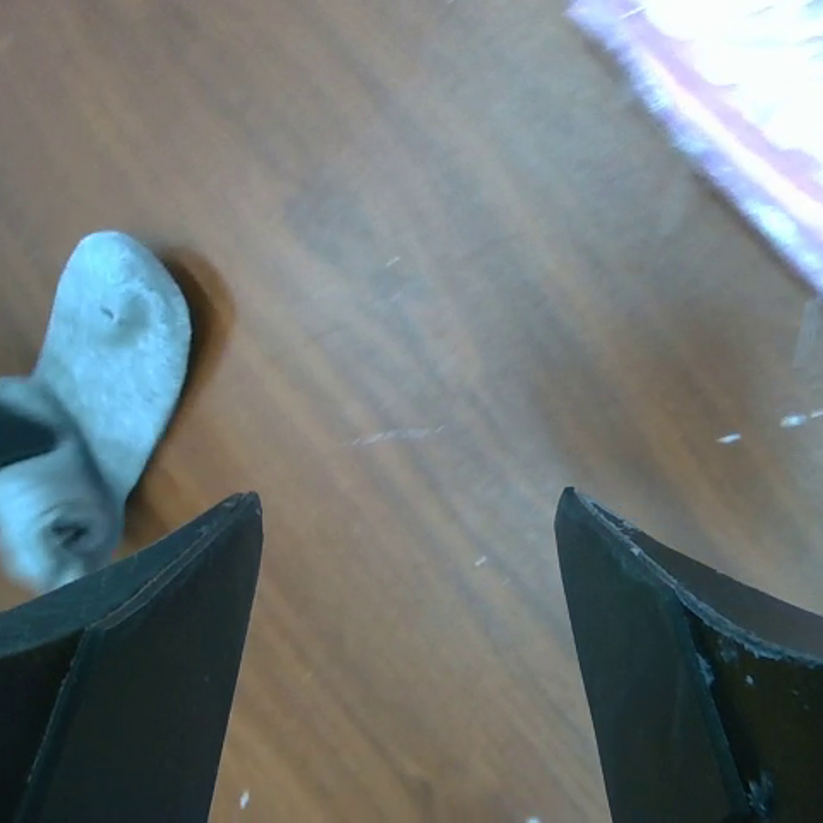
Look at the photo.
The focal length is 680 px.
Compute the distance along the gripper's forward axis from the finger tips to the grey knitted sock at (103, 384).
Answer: Around 5.1 inches
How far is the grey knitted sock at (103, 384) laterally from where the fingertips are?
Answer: Left 5.6 inches
